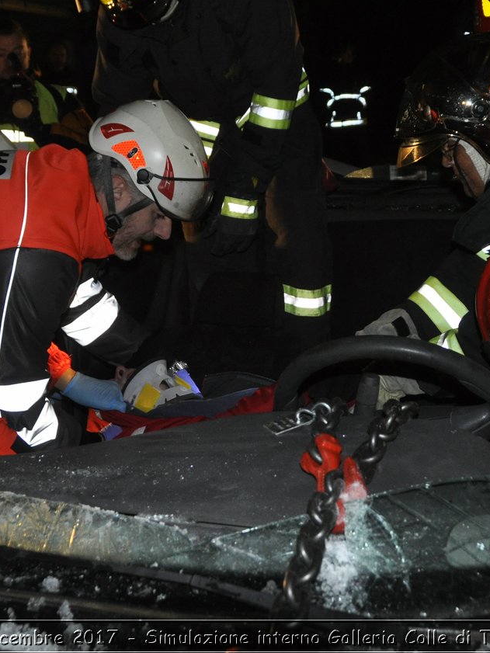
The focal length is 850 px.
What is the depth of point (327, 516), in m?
1.243
